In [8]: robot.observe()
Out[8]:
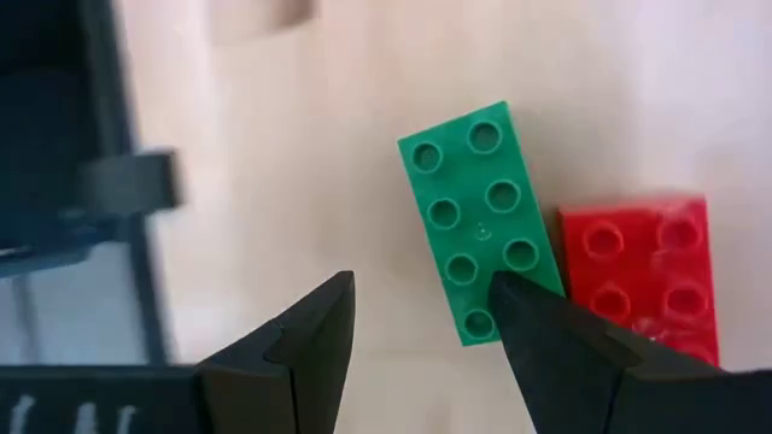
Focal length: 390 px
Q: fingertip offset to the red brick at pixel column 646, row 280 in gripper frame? right: 5.1 centimetres, up: 1.0 centimetres, back: 1.4 centimetres
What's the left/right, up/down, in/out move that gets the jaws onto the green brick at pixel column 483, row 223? right: 1.3 centimetres, up: 2.1 centimetres, back: 0.7 centimetres
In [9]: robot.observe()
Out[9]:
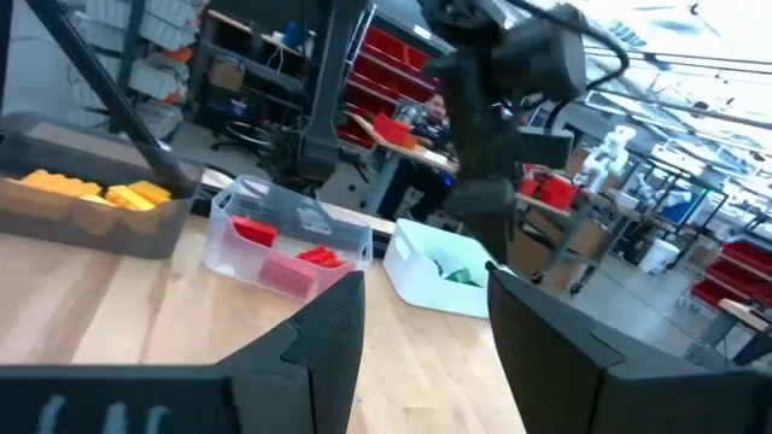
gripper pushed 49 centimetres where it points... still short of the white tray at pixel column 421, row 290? no
